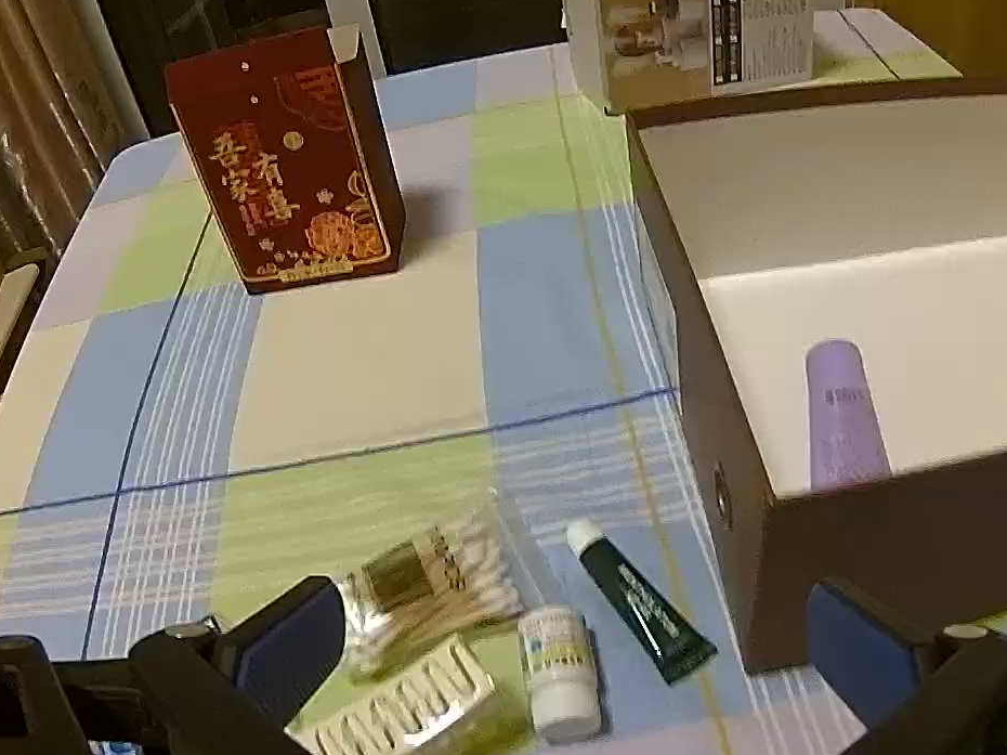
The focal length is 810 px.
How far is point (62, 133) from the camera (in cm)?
134.7
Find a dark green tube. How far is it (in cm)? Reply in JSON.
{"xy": [644, 607], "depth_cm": 31.9}
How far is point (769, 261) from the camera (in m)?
0.46
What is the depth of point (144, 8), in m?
1.55
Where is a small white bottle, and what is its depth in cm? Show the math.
Location: (560, 672)
Opposite edges: (525, 679), (599, 669)
Apparent size = √((599 − 525)² + (679 − 669)²) = 75 px
Actual size ≈ 2.8 cm
Depth = focal length × actual size ÷ apparent size = 810 × 2.8 ÷ 75 = 30.2 cm
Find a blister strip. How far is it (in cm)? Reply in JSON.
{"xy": [406, 715], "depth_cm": 26.1}
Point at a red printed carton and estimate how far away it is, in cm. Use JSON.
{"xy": [292, 163], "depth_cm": 44.0}
